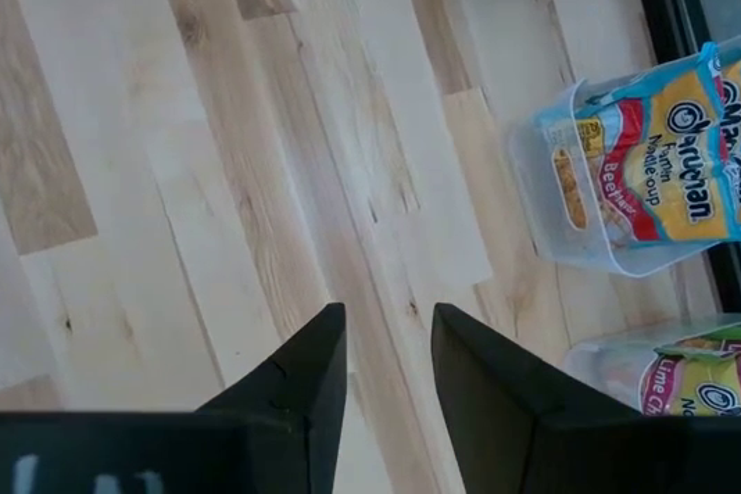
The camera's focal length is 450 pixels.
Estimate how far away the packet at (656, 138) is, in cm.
32.2
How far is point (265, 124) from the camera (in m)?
0.317
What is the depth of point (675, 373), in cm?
32.2
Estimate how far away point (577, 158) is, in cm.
29.8
